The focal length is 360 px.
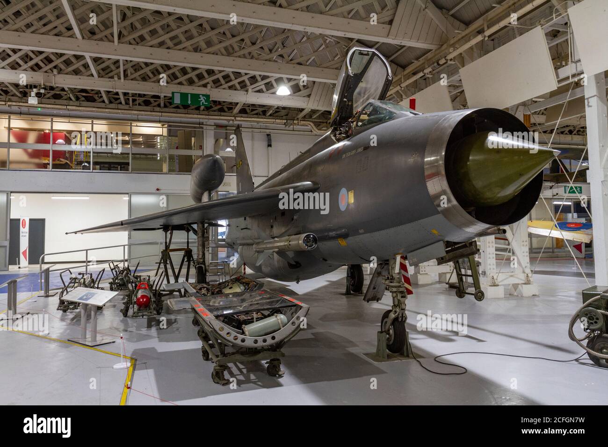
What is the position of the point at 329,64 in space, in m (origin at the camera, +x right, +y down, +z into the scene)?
(0.91, -5.67, 12.98)

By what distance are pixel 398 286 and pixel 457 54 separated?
28.9 feet

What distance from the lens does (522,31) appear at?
998 centimetres

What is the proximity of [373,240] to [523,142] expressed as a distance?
5.95ft

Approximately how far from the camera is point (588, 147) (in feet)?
20.1

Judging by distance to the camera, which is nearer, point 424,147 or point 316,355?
point 424,147

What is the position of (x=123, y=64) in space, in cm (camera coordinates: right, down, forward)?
(-673, -593, 1355)

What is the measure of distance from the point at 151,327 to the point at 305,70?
32.4 ft

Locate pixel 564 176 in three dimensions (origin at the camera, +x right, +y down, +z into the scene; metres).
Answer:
(7.86, -1.42, 10.95)

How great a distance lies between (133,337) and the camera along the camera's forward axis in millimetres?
5980

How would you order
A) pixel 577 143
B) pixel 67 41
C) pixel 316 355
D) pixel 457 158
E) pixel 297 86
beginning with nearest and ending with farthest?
pixel 457 158 < pixel 316 355 < pixel 67 41 < pixel 297 86 < pixel 577 143

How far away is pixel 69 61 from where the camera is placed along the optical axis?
14.3 m

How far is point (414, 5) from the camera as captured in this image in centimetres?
989

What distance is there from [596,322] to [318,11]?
967 cm

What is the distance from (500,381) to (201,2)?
30.8ft

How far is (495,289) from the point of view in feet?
31.1

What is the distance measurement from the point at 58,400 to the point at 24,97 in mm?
18470

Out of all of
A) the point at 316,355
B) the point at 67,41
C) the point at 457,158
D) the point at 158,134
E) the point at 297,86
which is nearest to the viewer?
the point at 457,158

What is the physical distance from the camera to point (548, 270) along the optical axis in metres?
15.0

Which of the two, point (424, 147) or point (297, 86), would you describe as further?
point (297, 86)

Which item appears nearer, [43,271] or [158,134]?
[43,271]

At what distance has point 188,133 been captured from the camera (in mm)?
20000

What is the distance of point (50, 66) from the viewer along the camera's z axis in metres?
13.0
